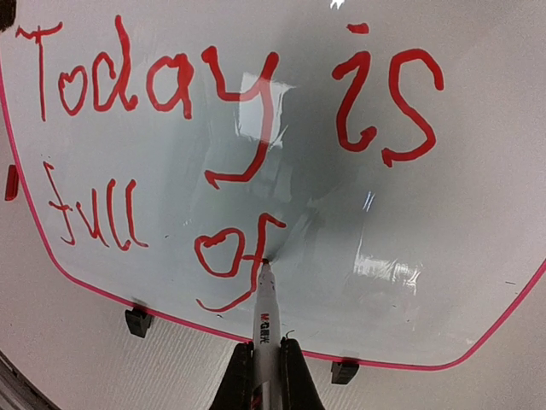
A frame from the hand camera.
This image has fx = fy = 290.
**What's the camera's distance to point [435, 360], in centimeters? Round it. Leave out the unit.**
17

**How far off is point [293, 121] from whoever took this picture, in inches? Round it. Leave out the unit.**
4

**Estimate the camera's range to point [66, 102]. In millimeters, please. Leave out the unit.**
126

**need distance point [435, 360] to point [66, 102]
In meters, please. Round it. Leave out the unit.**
0.29

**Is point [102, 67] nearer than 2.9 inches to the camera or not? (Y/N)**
N.

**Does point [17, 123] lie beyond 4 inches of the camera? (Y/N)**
Y.

